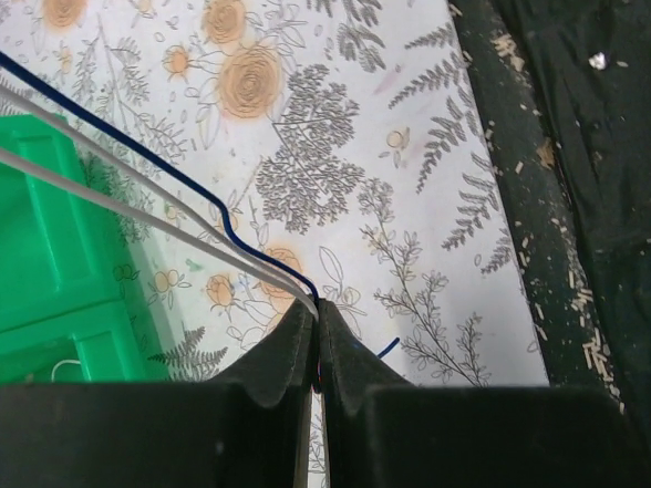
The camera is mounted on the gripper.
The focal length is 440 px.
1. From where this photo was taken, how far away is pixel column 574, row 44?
About 0.182 m
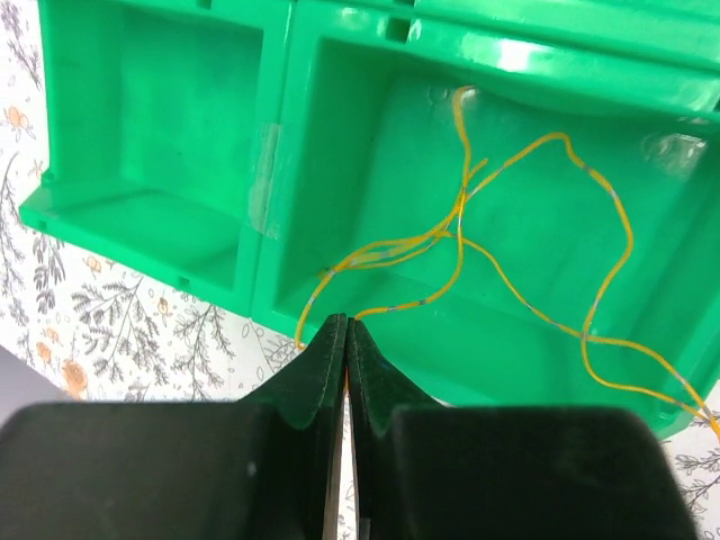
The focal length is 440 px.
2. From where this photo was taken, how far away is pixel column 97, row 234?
About 0.209 m
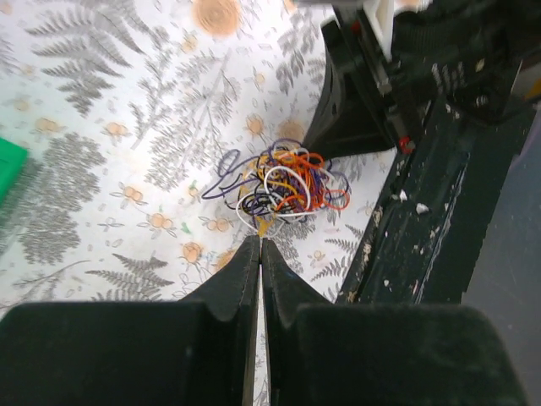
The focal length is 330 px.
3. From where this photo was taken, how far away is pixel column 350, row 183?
About 0.351 m
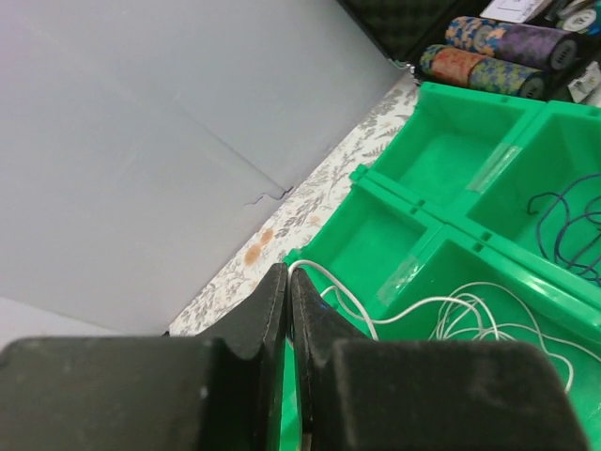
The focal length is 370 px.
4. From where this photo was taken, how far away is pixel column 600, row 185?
About 0.297 m
